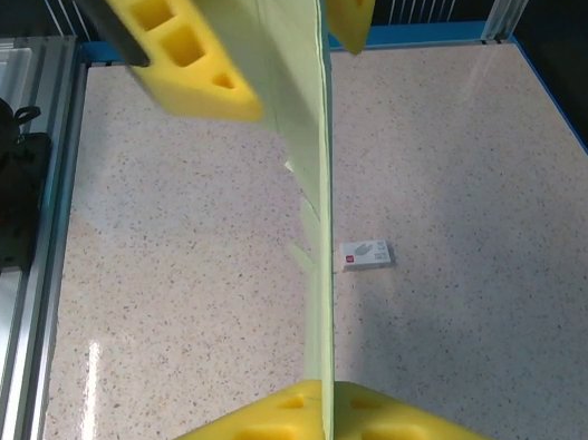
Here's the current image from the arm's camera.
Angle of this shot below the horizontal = 56°
